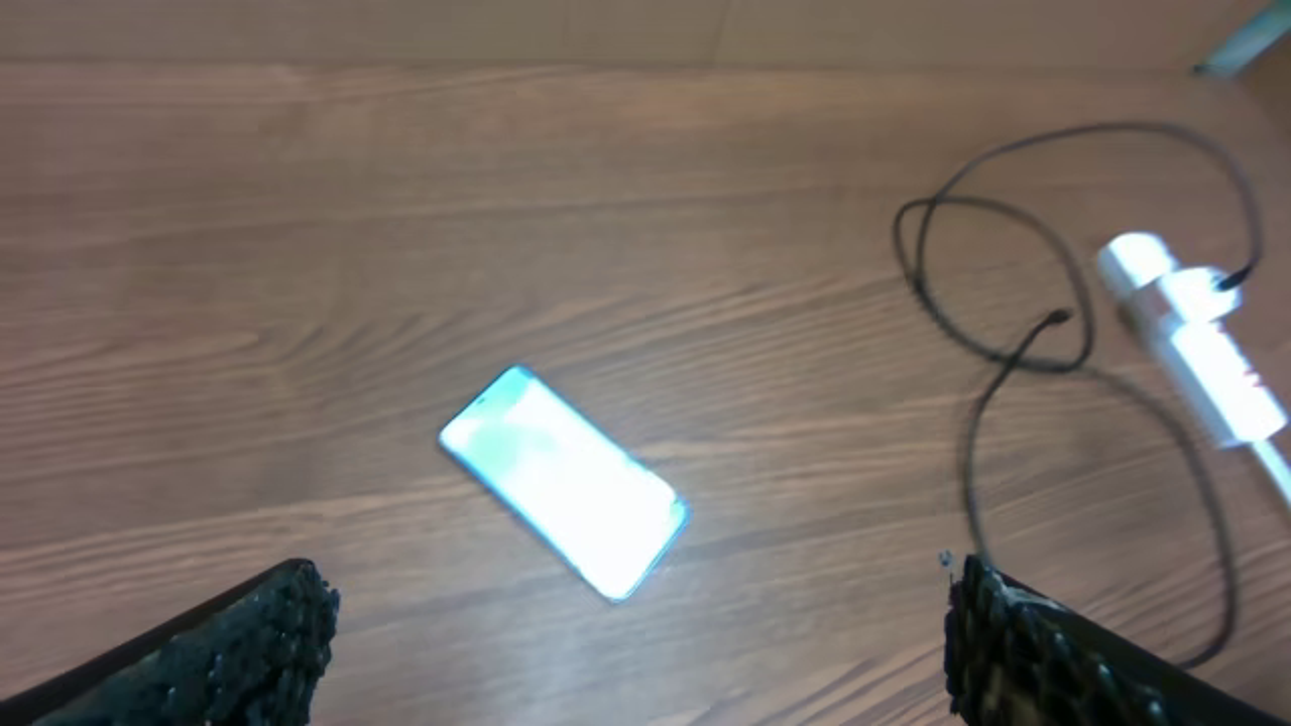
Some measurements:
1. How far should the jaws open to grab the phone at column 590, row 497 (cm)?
around 7.4 centimeters
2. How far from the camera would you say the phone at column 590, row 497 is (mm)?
around 420 millimeters
